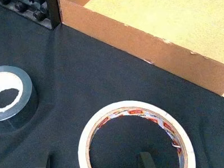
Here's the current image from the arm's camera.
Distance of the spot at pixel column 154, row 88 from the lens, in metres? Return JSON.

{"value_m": 0.222}

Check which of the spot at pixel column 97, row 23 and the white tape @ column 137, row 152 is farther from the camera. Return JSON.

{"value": "spot at pixel column 97, row 23"}

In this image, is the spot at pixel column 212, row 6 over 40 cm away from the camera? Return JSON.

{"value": false}

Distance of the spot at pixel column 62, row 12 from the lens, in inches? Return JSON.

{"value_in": 10.1}

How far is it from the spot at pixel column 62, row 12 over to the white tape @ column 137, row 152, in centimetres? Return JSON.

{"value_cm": 17.6}

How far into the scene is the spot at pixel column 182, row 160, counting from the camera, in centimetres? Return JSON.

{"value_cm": 18.0}

